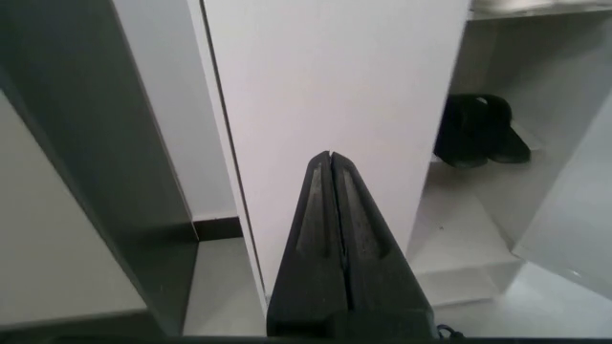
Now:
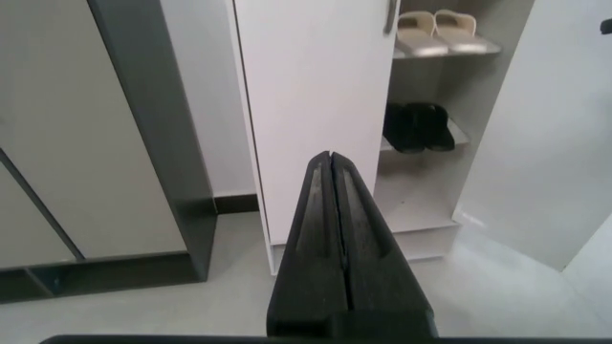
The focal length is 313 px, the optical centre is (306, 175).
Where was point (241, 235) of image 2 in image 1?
[229, 269]
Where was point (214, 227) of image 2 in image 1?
[195, 258]
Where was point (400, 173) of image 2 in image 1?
[432, 186]
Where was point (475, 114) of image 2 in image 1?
[561, 109]
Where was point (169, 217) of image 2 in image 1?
[117, 267]
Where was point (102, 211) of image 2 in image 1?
[11, 265]
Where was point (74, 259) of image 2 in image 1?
out of view
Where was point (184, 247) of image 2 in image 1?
[144, 303]
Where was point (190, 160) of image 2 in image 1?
[154, 178]
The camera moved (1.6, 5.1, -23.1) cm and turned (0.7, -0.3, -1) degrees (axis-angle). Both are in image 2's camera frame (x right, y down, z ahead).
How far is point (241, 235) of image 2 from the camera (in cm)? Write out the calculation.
In image 1: (229, 269)
Lens distortion: small
With the camera's turn undone = (229, 269) rotated by (-0.7, 0.3, 1) degrees = (229, 272)
Disparity in y = 272 - 235 = 37 px
Pixels from centre = 272 - 175 = 97 px
Depth = (focal length * move down - pixels from centre * move ahead) / disparity = (313 * 5.1 - 97 * (-23.1)) / 37 = (1596.3 - (-2240.7)) / 37 = 3837 / 37 = 103.7 cm
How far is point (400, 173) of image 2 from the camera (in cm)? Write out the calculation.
In image 1: (432, 186)
Lens distortion: small
With the camera's turn undone = (432, 186) rotated by (-0.7, 0.3, 1) degrees = (434, 192)
Disparity in x = 434 - 400 = 34 px
Pixels from centre = 434 - 306 = 128 px
Depth = (focal length * move right - pixels from centre * move ahead) / disparity = (313 * 1.6 - 128 * (-23.1)) / 34 = (500.8 - (-2956.8)) / 34 = 3457.6 / 34 = 101.7 cm
